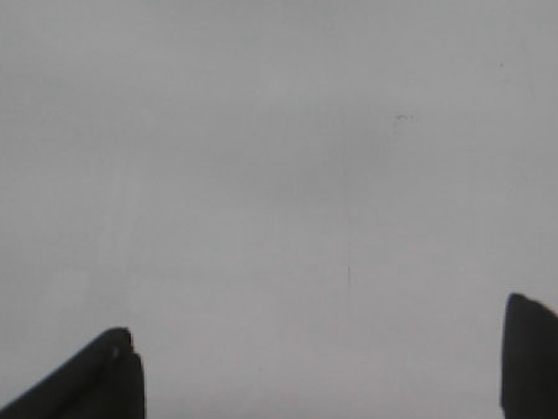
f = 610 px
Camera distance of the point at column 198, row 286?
Estimated at 36.9 cm.
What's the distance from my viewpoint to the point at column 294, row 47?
Its depth is about 30.8 cm.
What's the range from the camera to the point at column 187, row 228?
Its depth is about 35.5 cm.
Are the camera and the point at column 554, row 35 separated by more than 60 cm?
no
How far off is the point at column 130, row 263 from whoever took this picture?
About 36.8 cm from the camera.
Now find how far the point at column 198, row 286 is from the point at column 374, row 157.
Roughly 13.2 cm in a straight line.
